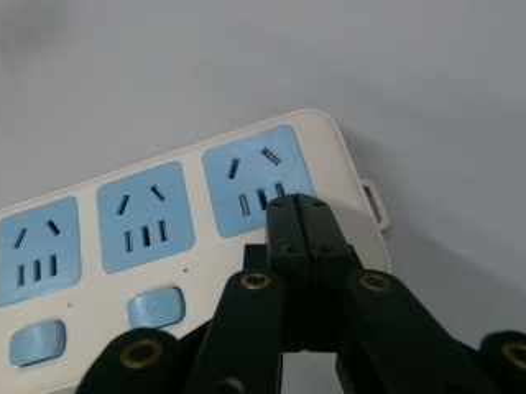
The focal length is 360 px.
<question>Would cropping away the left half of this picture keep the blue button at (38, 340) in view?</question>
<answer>no</answer>
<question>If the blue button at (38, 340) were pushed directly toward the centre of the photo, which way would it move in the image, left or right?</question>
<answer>right</answer>
